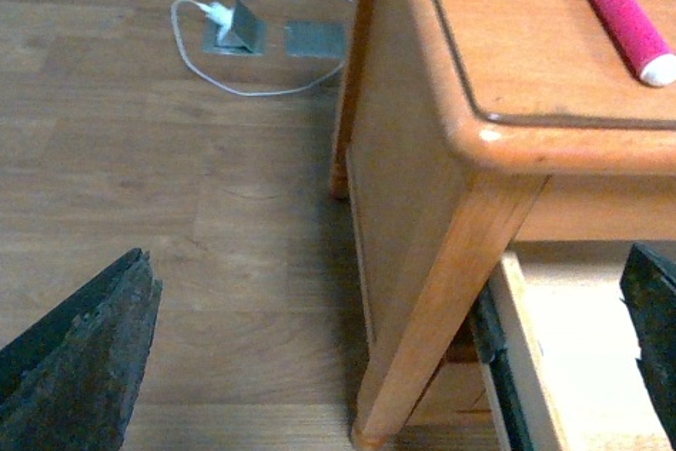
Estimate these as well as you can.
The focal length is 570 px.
> Gripper needs to go left or right to reach the pink marker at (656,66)?
right
> Please estimate how far the pink marker lies ahead of the gripper tips along its pointing axis. (in centimeters) Number only.
16.2
